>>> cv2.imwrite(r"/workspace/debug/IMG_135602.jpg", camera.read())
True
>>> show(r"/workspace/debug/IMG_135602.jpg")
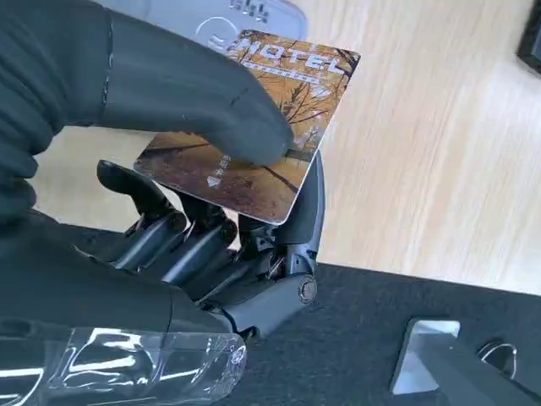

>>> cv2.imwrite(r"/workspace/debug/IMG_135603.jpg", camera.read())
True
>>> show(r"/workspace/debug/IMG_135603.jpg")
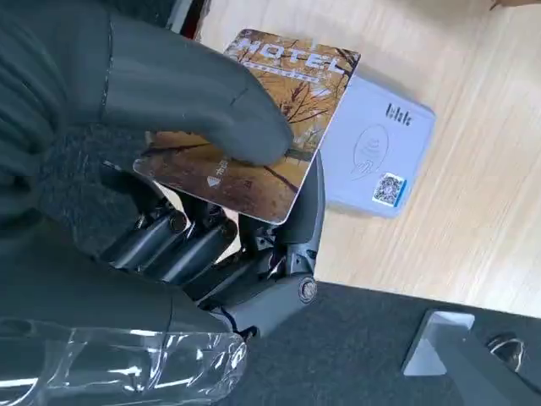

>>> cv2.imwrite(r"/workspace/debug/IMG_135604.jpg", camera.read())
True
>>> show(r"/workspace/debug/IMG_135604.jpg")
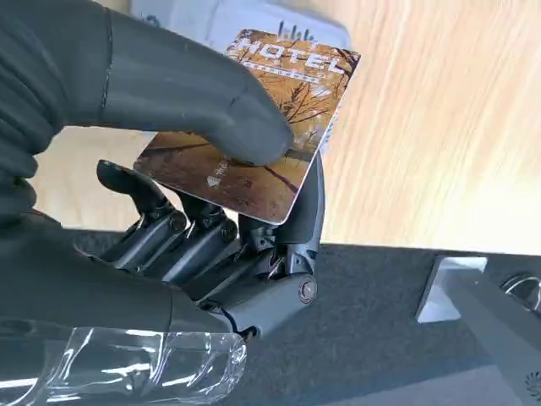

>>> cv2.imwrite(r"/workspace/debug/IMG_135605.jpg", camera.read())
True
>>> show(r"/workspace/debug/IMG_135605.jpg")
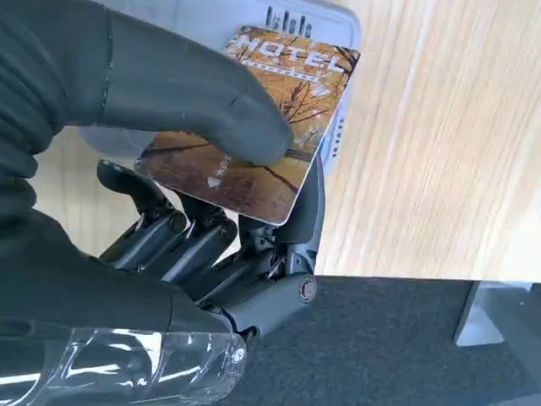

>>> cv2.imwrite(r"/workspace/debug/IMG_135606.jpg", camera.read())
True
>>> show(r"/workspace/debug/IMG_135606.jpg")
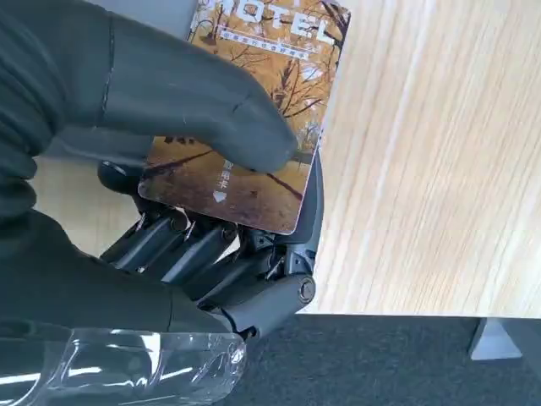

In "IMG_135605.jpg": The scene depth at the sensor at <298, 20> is 17.1 centimeters.
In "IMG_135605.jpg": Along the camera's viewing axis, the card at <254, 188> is 12.0 centimeters out.
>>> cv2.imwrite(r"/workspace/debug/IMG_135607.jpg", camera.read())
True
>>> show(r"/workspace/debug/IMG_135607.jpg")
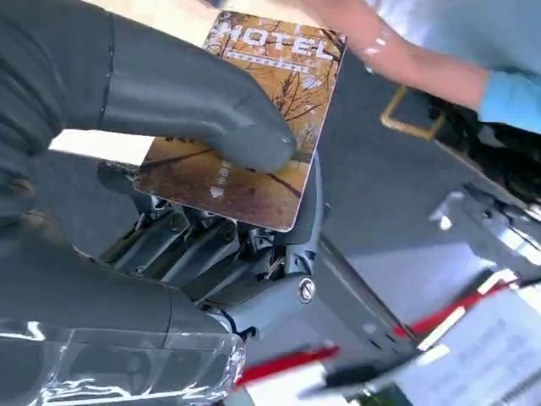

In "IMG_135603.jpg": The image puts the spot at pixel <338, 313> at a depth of 130.7 centimeters.
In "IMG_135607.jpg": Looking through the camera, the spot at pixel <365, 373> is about 100.5 centimeters away.
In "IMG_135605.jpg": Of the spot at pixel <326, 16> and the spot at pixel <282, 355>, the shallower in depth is the spot at pixel <326, 16>.
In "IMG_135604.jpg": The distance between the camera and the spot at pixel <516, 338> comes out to 115.9 centimeters.
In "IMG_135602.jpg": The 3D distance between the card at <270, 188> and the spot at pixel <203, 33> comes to 12.0 centimeters.
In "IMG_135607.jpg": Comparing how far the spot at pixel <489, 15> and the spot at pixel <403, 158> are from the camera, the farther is the spot at pixel <403, 158>.
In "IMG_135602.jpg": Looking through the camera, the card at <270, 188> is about 11.9 centimeters away.
